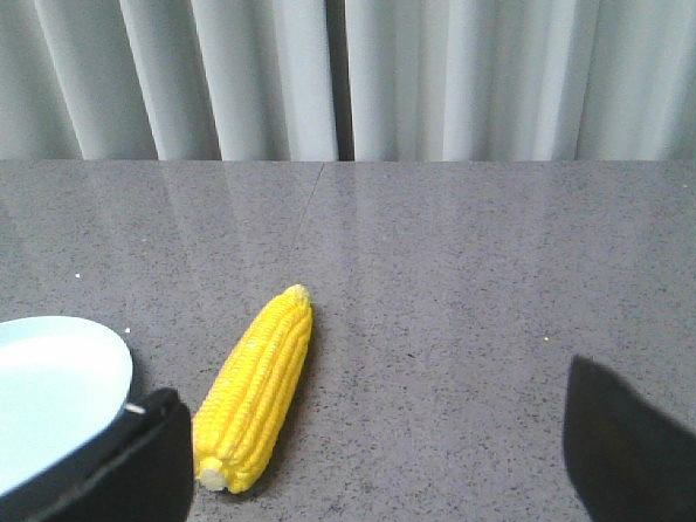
Question: In the camera image, does the corn fail to be on the gripper's right?
Answer: yes

Question: To reach the corn from the image centre, should the gripper move towards or away from the image's right edge?
Answer: away from

